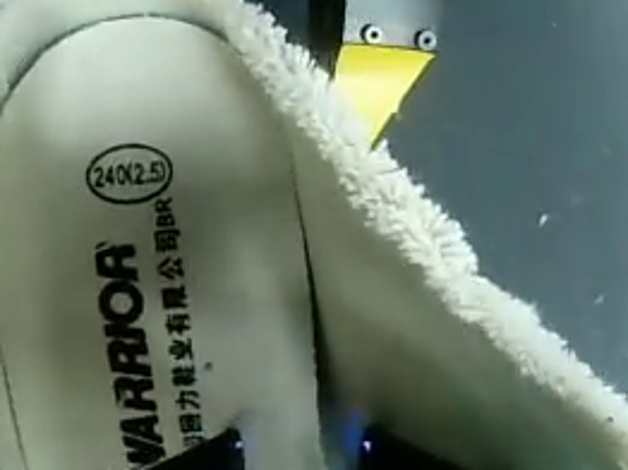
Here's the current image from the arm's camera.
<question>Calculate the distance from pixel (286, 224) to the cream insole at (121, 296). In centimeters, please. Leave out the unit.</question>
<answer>3.5</answer>
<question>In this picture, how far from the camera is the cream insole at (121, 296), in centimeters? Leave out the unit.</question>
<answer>9.3</answer>
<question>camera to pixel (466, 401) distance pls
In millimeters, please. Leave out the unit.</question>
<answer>83</answer>
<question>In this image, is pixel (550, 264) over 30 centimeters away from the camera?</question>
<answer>No</answer>
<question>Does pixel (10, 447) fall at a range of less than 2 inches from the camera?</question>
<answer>No</answer>
